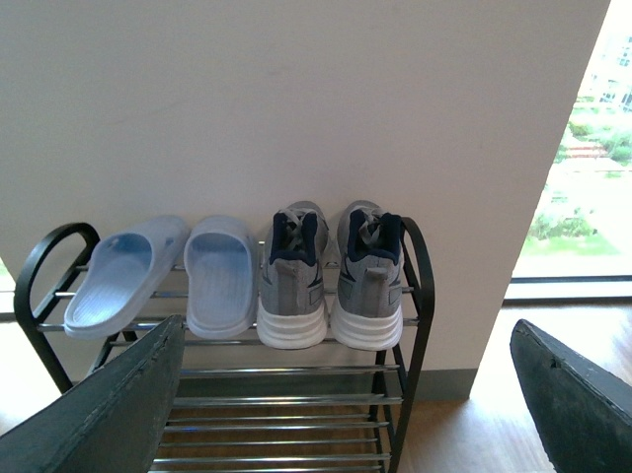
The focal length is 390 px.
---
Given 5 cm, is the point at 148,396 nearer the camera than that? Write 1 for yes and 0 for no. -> 0
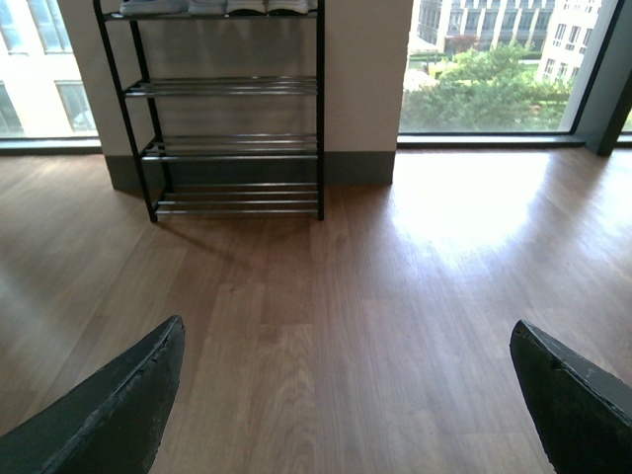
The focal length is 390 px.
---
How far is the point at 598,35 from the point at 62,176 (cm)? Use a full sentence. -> The vector from the point at 598,35 to the point at 62,176 has a length of 196.4 cm.
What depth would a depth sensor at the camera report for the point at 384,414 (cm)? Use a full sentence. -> The depth of the point at 384,414 is 63.2 cm.
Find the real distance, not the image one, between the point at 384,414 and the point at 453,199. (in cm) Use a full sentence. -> From the point at 384,414 to the point at 453,199 it is 80.7 cm.
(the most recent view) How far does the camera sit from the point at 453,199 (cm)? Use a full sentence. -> Along the camera's viewing axis, the point at 453,199 is 124.4 cm out.
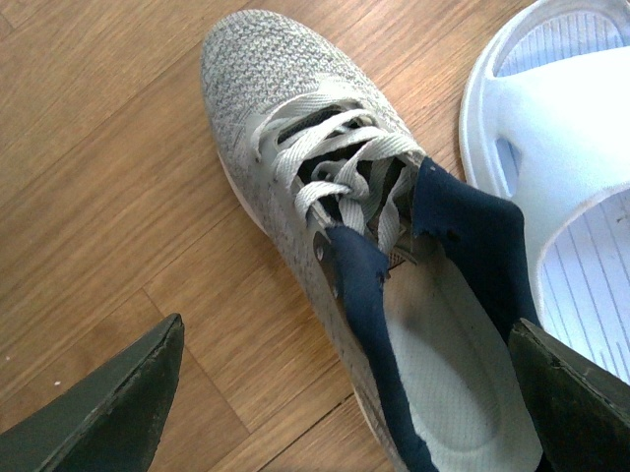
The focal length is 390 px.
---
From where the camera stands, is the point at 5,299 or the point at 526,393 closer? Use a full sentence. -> Of the point at 5,299 and the point at 526,393, the one in front from the camera's view is the point at 526,393.
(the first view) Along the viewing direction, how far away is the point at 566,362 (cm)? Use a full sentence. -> The estimated depth of the point at 566,362 from the camera is 8.1 cm.
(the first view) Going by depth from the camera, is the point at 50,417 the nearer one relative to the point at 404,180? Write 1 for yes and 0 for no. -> 1
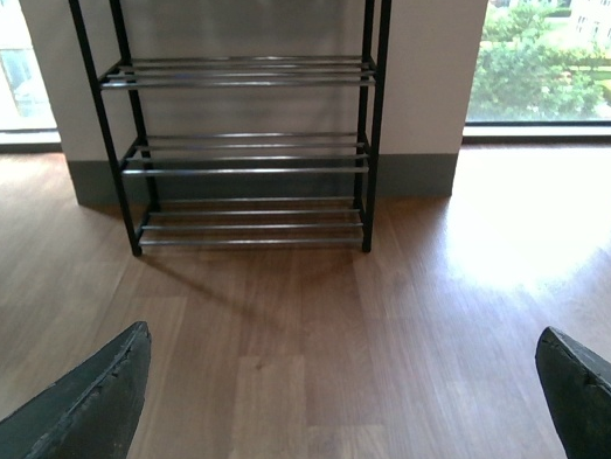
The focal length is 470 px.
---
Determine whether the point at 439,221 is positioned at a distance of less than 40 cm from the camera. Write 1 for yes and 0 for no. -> 0
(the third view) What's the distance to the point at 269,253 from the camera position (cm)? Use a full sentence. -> The point at 269,253 lies at roughly 22.6 cm from the camera.
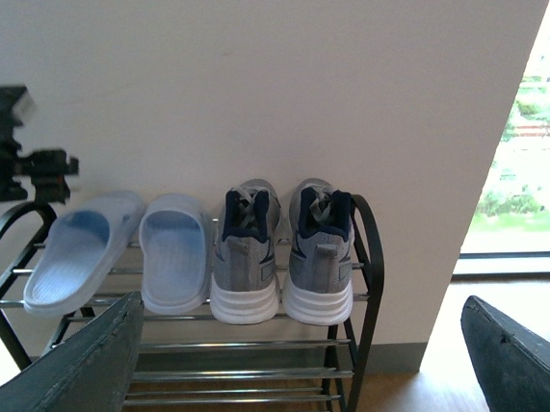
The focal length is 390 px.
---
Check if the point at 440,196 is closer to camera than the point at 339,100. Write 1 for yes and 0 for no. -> 0
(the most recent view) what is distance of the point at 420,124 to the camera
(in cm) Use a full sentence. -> Relative to the camera, the point at 420,124 sits at a depth of 58.2 cm.
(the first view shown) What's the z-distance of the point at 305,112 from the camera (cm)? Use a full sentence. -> The z-distance from the camera to the point at 305,112 is 54.0 cm.
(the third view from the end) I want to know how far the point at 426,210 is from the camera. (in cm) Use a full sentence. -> From where the picture was taken, the point at 426,210 is about 14.1 cm away.
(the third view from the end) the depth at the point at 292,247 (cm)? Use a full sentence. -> Seen from the camera, the point at 292,247 lies at a depth of 14.7 cm.
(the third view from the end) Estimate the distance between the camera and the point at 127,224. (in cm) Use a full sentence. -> The photo places the point at 127,224 at a depth of 23.7 cm.
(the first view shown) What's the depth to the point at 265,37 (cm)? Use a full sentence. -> Looking through the camera, the point at 265,37 is about 48.7 cm away.
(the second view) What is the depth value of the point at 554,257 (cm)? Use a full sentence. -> The point at 554,257 lies at roughly 98.5 cm from the camera.
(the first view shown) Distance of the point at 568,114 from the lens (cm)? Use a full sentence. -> The range from the camera to the point at 568,114 is 55.8 cm.
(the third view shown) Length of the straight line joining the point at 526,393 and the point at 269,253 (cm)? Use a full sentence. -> Measured in 3D, the distance from the point at 526,393 to the point at 269,253 is 15.8 cm.
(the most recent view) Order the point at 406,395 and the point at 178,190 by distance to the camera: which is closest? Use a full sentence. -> Of the point at 406,395 and the point at 178,190, the one in front from the camera's view is the point at 178,190.
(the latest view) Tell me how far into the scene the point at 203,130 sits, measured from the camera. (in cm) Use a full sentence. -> Seen from the camera, the point at 203,130 lies at a depth of 57.0 cm.
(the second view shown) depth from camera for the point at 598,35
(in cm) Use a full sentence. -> From the lens, the point at 598,35 is about 139.1 cm away.
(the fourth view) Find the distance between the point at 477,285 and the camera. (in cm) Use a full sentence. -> The distance between the lens and the point at 477,285 is 89.3 cm.
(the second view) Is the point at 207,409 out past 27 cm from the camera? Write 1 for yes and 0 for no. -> 1
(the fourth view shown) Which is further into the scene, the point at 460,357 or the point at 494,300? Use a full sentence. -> Between the point at 460,357 and the point at 494,300, the more distant from the lens is the point at 494,300.
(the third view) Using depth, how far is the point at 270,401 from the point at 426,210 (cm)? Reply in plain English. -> Straight-line distance, the point at 270,401 to the point at 426,210: 13.7 cm.
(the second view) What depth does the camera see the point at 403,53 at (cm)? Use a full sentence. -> The photo places the point at 403,53 at a depth of 105.9 cm.
